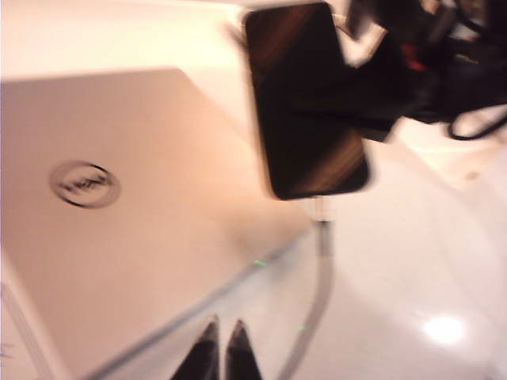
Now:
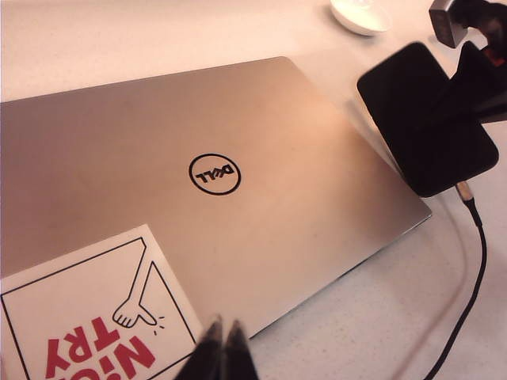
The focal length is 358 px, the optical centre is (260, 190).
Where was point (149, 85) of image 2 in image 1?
[13, 88]
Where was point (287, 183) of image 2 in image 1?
[170, 194]
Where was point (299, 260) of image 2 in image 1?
[176, 273]
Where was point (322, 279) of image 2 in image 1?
[199, 292]
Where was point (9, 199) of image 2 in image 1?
out of view
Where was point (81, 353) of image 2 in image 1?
out of view
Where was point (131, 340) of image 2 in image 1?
out of view
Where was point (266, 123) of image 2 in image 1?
[151, 132]
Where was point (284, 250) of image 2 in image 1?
[159, 264]
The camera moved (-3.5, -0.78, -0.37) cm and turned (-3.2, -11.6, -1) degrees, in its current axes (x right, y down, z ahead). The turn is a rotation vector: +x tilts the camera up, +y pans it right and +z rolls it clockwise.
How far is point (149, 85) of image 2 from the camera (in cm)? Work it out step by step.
Match in image 1: (13, 88)
Lens distortion: small
Without the rotation = (13, 88) rotated by (3.2, 11.6, 1) degrees = (107, 75)
Disparity in x = 107 - 149 = -42 px
Pixels from centre = 107 - 260 = -153 px
Depth = (focal length * move right - pixels from centre * move ahead) / disparity = (358 * (-3.5) - (-153) * (-0.37)) / (-42) = (-1253 - 56.61) / (-42) = -1309.61 / (-42) = 31.2 cm
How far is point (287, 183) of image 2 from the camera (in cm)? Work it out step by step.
Match in image 1: (170, 194)
Lens distortion: small
Without the rotation = (170, 194) rotated by (3.2, 11.6, 1) degrees = (244, 173)
Disparity in x = 244 - 287 = -43 px
Pixels from centre = 244 - 260 = -16 px
Depth = (focal length * move right - pixels from centre * move ahead) / disparity = (358 * (-3.5) - (-16) * (-0.37)) / (-43) = (-1253 - 5.92) / (-43) = -1258.92 / (-43) = 29.3 cm
